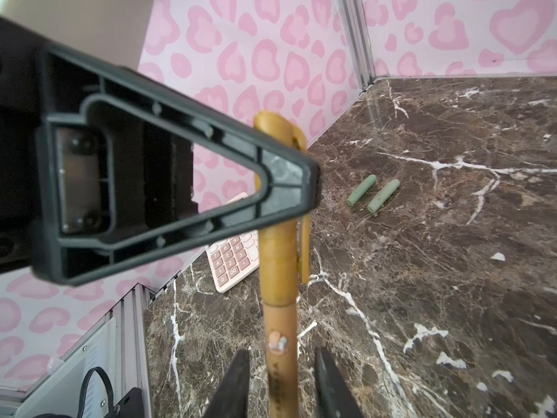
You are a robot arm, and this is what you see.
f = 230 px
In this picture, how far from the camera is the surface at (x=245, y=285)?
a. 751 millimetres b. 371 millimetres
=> b
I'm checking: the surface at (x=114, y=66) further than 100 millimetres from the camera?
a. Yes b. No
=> b
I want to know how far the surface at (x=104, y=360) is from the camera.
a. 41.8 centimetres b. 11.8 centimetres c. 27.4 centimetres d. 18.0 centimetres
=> a
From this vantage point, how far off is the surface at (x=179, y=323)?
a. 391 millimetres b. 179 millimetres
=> a
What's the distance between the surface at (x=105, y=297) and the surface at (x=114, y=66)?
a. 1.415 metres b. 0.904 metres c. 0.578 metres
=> c
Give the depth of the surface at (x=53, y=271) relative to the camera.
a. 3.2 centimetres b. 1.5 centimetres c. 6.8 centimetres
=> c
